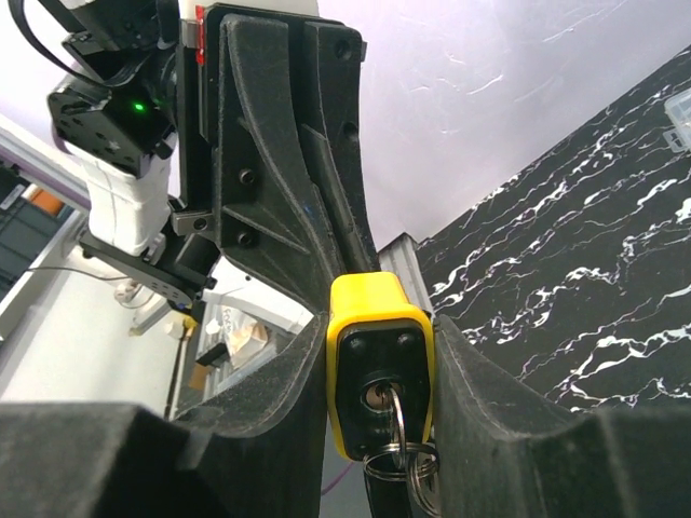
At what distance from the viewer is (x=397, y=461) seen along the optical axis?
121 mm

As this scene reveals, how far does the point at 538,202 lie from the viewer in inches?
27.43

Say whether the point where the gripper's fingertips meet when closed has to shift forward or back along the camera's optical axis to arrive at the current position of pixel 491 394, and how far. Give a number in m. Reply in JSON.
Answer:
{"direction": "back", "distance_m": 0.068}

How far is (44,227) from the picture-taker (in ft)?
9.20

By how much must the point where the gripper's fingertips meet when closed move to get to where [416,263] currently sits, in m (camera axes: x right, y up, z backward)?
(0.120, 0.011, -0.668)

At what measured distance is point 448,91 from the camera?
28.13 inches

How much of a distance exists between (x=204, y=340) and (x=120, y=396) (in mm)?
1731

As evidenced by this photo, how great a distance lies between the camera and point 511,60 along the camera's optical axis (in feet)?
2.27

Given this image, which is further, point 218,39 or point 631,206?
point 631,206

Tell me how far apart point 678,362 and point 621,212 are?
0.726ft

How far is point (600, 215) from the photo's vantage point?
1.977ft

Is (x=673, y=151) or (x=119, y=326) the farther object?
(x=119, y=326)

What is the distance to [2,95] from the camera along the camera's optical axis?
65.9 centimetres

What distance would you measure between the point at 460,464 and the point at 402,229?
79.5 centimetres

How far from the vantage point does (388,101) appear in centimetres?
71.8

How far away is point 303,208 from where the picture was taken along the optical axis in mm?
178

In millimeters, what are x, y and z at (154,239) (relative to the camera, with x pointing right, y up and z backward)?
(-188, 20, -485)

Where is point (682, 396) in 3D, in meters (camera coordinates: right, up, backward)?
(0.326, -0.133, -0.419)

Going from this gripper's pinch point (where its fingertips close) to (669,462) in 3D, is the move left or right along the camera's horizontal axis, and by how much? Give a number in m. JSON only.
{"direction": "right", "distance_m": 0.016}

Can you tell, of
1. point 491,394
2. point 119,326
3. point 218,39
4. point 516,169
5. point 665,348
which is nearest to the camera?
point 491,394

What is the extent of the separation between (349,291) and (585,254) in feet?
1.79

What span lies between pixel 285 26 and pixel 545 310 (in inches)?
20.28

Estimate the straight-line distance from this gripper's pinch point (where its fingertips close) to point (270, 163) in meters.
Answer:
0.07

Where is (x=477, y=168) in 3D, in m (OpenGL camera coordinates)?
(0.231, 0.157, -0.800)

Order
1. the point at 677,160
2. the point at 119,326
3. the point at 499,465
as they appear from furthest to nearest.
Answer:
the point at 119,326 > the point at 677,160 > the point at 499,465

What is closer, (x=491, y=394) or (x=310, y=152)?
(x=491, y=394)

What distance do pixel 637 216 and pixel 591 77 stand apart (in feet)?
0.92
